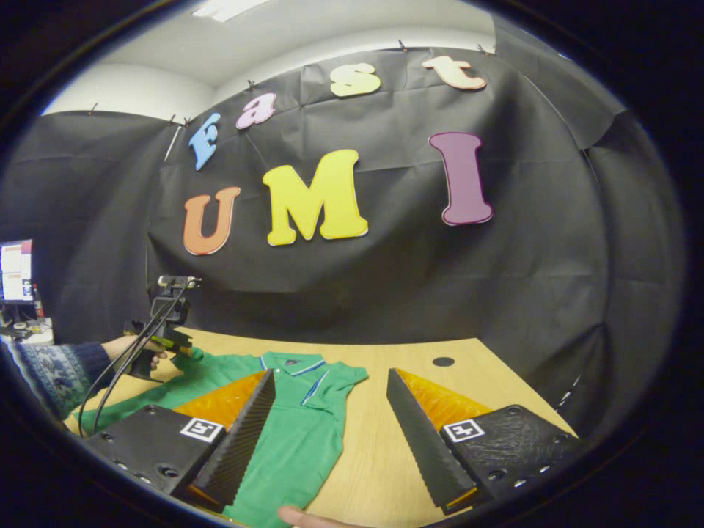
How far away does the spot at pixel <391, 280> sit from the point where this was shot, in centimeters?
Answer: 65.6 cm
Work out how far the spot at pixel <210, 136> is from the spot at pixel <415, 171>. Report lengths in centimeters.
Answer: 107.1 cm
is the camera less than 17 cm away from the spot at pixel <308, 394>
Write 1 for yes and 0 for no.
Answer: 0
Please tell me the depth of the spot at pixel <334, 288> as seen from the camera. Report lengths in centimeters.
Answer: 69.3 cm
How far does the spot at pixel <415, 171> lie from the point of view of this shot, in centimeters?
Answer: 59.8 cm
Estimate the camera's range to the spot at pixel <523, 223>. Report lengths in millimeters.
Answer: 516 mm
